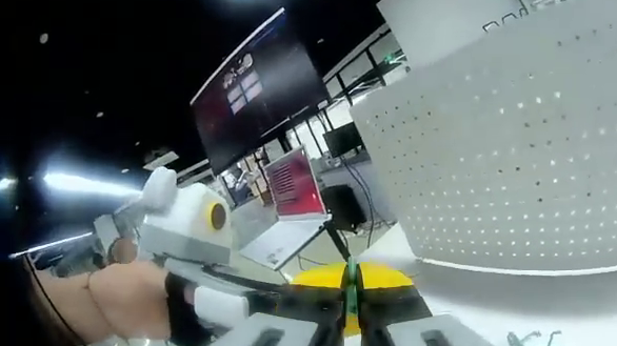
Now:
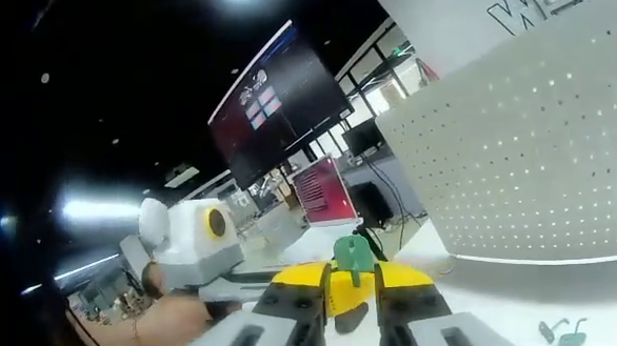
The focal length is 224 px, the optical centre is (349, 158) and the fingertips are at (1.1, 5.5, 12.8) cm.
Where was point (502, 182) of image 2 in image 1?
[474, 182]
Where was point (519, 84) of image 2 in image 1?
[501, 78]
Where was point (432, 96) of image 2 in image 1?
[409, 85]
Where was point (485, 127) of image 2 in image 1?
[463, 122]
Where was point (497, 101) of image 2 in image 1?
[476, 94]
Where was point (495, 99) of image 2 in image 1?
[474, 92]
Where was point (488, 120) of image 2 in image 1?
[466, 114]
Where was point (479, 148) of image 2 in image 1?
[453, 144]
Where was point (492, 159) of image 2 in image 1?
[465, 156]
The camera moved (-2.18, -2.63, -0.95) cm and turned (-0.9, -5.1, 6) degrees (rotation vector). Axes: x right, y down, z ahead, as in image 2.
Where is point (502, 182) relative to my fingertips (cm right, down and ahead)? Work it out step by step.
Match in image 1: (474, 182)
Lens distortion: too large to triangulate
Depth: about 27.8 cm
Right of the camera: about 23.1 cm
Down from the camera: about 3.6 cm
From the fingertips = (right, down, depth) - fingertips = (23.1, 3.6, 27.8) - (1.1, 5.5, 12.8) = (22.0, -1.9, 15.0) cm
Between the fingers? no
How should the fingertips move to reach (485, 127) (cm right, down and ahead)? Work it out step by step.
Match in image 1: (463, 122)
Lens distortion: noticeable, but triangulation still works here
Without the rotation = (463, 122) rotated by (0.9, 5.1, -6) degrees = (485, 103)
Disparity in y = 103 - 127 = -24 px
Pixels from centre = 103 - 158 = -55 px
Depth = (focal length * move down - pixels from centre * move ahead) / disparity = (224 * (-2.63) - (-55) * (-0.95)) / (-24) = (-589.12 - 52.25) / (-24) = -641.37 / (-24) = 26.7 cm
Right of the camera: about 19.0 cm
Down from the camera: about -4.3 cm
From the fingertips = (right, down, depth) - fingertips = (19.0, -4.3, 26.7) - (1.1, 5.5, 12.8) = (17.9, -9.8, 13.9) cm
Between the fingers? no
